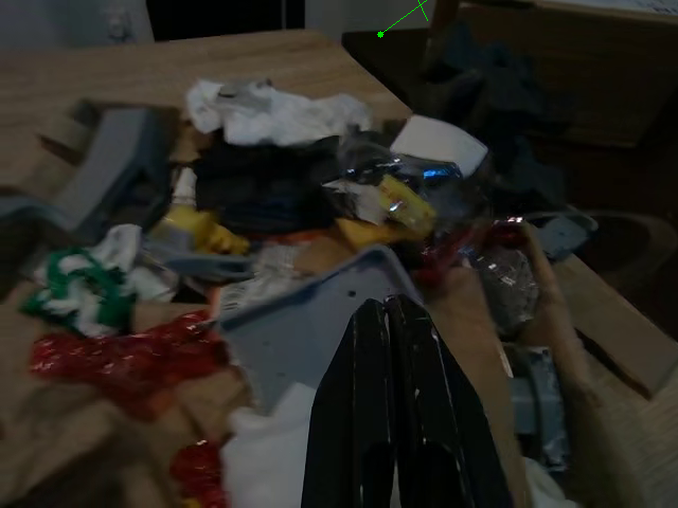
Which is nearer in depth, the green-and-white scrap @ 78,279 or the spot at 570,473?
spot at 570,473
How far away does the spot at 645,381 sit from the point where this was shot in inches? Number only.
8.8
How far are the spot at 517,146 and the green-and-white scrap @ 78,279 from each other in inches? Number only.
9.4
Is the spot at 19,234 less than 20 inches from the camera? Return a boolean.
True
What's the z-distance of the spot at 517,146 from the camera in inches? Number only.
9.0
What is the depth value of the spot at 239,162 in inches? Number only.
9.8
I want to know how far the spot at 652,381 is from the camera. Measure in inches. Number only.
8.8
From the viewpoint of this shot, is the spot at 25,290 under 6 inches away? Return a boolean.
False
